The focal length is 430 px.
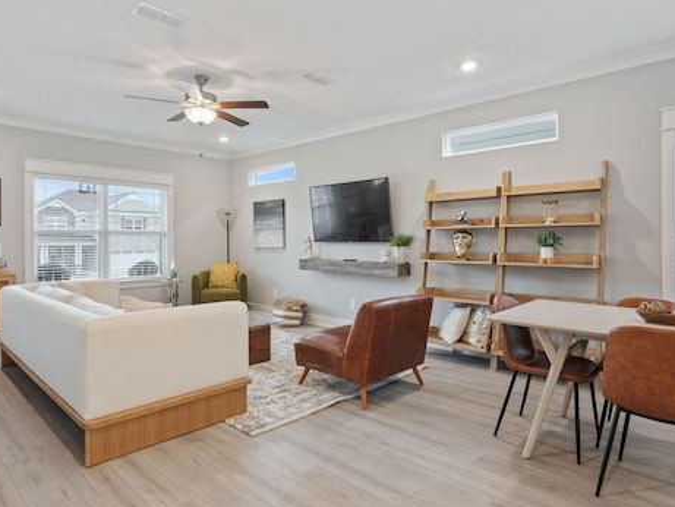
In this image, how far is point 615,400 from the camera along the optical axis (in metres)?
2.14

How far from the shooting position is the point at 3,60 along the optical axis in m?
3.65

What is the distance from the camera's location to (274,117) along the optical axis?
5.46 meters

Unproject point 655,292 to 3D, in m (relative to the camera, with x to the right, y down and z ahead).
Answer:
(2.62, 0.31, 3.62)

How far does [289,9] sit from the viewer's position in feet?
9.51

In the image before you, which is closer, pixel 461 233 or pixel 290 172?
pixel 461 233

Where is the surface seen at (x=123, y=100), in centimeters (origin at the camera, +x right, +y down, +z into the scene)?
(-238, -171, 470)

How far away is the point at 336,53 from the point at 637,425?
3579 mm

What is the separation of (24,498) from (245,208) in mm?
5675

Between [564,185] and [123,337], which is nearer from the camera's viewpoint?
[123,337]

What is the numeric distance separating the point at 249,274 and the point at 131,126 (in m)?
2.95

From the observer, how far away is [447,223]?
474 centimetres

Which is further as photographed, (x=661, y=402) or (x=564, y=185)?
(x=564, y=185)

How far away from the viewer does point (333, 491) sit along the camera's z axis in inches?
87.6

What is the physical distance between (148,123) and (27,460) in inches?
172

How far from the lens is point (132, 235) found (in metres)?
6.58

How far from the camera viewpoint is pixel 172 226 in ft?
22.7

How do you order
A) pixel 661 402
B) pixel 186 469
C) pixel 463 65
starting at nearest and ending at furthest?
pixel 661 402, pixel 186 469, pixel 463 65

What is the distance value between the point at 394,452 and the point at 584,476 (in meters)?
1.02

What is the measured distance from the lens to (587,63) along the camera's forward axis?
150 inches

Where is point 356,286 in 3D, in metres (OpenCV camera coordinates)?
(0.25, 0.44, 5.86)

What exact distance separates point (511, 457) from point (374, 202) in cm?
349

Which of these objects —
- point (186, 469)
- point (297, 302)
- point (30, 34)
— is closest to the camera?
point (186, 469)
